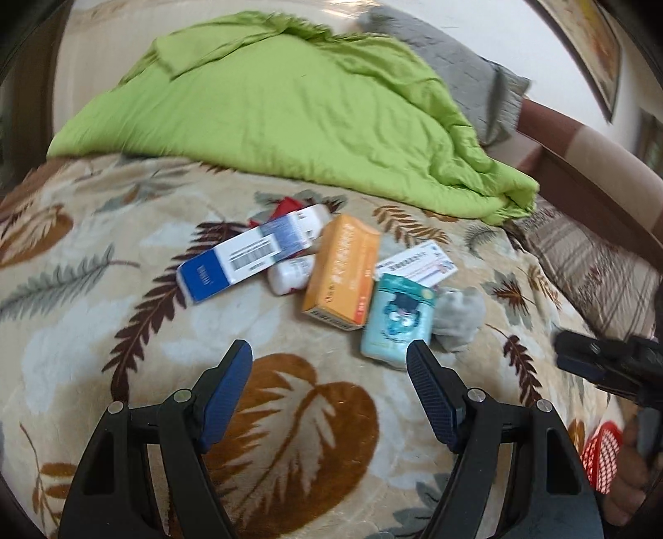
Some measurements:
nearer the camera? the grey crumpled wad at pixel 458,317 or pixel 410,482 pixel 410,482
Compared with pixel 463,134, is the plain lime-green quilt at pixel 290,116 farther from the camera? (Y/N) N
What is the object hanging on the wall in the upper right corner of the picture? It is a framed picture with a dark frame.
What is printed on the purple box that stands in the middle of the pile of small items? The box is orange, not purple.
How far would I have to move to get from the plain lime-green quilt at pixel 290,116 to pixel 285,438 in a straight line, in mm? around 502mm
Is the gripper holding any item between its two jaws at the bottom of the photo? No, the jaws are empty.
